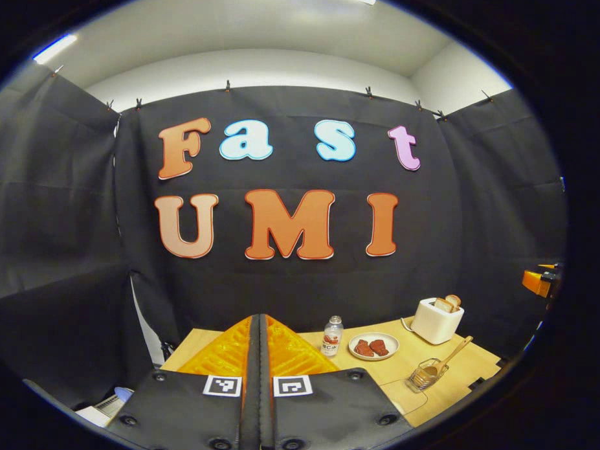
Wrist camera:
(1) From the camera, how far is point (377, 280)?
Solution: Close to 0.750 meters.
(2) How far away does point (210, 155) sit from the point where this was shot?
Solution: Looks like 0.618 meters.
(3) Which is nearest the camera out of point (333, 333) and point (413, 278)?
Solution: Point (333, 333), it seems.
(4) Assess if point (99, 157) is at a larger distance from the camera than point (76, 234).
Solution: yes
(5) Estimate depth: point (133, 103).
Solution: 0.581 meters from the camera.
